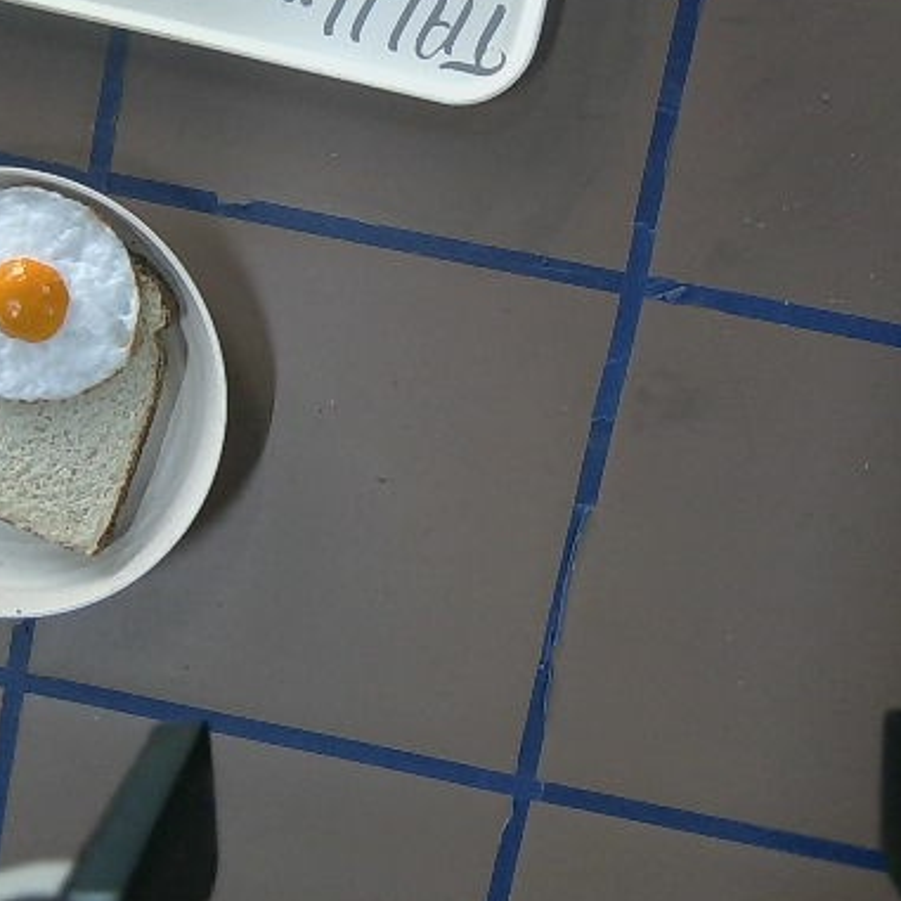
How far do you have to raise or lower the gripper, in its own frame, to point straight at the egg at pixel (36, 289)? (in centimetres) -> 5.2 centimetres up
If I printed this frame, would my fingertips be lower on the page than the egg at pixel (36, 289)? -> Yes
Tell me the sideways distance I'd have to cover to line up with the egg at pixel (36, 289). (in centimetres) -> 19.2 centimetres to the left
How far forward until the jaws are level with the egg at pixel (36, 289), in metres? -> Approx. 0.309 metres
